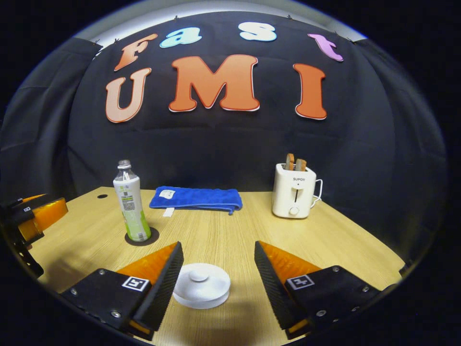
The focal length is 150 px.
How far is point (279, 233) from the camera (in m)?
0.353
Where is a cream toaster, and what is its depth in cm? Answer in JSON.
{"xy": [294, 192], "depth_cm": 40.8}
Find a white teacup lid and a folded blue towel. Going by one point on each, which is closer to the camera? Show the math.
White teacup lid: at (200, 284), depth ≈ 14.4 cm
Folded blue towel: at (195, 198), depth ≈ 52.9 cm
Compare the depths: 14.4 < 52.9
Closer to the camera: white teacup lid
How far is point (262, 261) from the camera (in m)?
0.108
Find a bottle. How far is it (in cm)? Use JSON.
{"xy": [129, 202], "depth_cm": 27.2}
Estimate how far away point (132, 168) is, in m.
0.658
